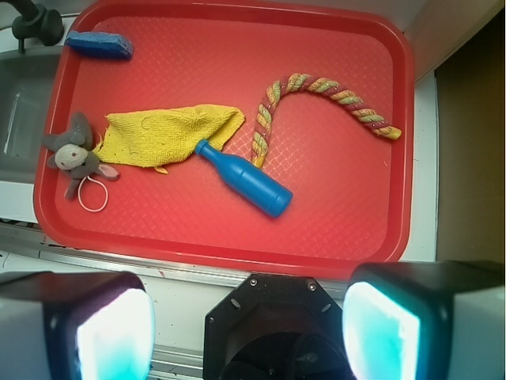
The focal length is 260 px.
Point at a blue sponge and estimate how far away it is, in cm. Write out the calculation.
Pixel: (100, 43)
Endpoints: (97, 58), (101, 31)
Apparent size = √((101 - 97)² + (58 - 31)²) = 27 px
Physical size ≈ 3.1 cm
Distance from the camera = focal length × physical size / apparent size = 260 × 3.1 / 27 = 29.9 cm
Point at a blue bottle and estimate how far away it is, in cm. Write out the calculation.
Pixel: (244, 180)
Endpoints: (197, 144), (286, 208)
Apparent size = √((286 - 197)² + (208 - 144)²) = 110 px
Physical size ≈ 11.4 cm
Distance from the camera = focal length × physical size / apparent size = 260 × 11.4 / 110 = 26.9 cm
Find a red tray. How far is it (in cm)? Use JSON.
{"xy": [349, 207], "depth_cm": 28.5}
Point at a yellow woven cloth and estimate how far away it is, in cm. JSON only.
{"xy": [170, 134], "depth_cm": 27.3}
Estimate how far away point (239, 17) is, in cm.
30.6
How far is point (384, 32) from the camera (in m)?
0.292
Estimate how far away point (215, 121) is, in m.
0.274
